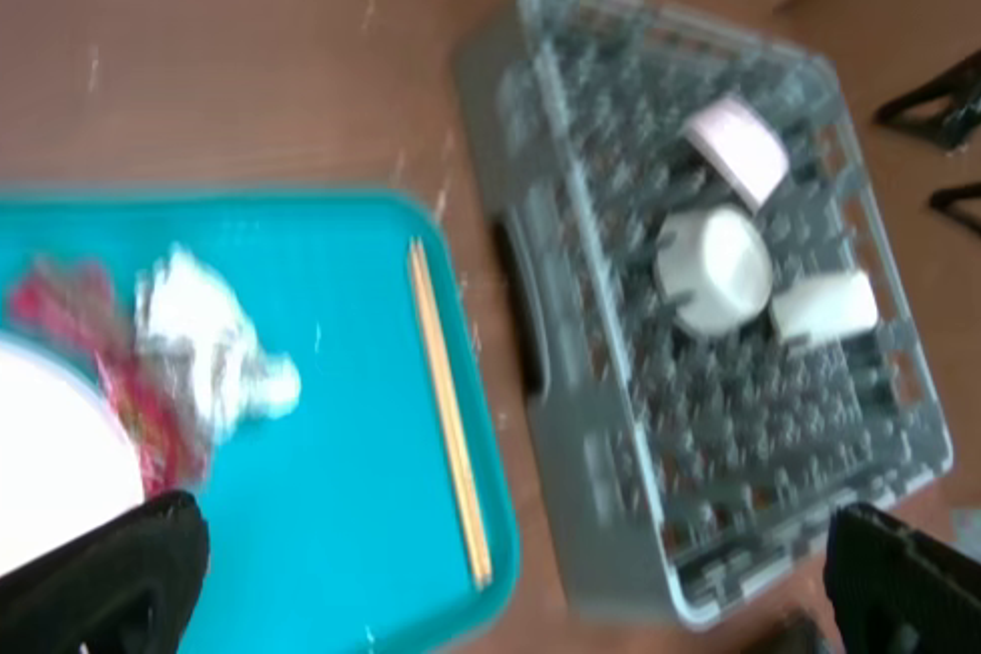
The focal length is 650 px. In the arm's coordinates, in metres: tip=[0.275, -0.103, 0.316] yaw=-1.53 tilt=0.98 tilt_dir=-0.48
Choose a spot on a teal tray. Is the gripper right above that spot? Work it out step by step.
Teal tray: at (340, 574)
Where the gripper would land: (145, 524)
Error right in the picture ~ 0.110 m
Error up in the picture ~ -0.028 m
Picture right, in the arm's axes = (cos(yaw), sin(yaw)) = (cos(-1.53), sin(-1.53)) = (0.041, -0.999)
Picture up, in the arm's axes = (-sin(yaw), cos(yaw)) = (0.999, 0.041)
Move = error right * picture right + error up * picture up = 0.110 * (0.041, -0.999) + (-0.028) * (0.999, 0.041) = (-0.023, -0.111) m
New position = tip + move = (0.275, -0.103) + (-0.023, -0.111) = (0.252, -0.214) m
Distance to move = sqrt((-0.023)**2 + (-0.111)**2) = 0.113 m
Lined up (within 0.02 m)? 0.113 >= 0.02, so no
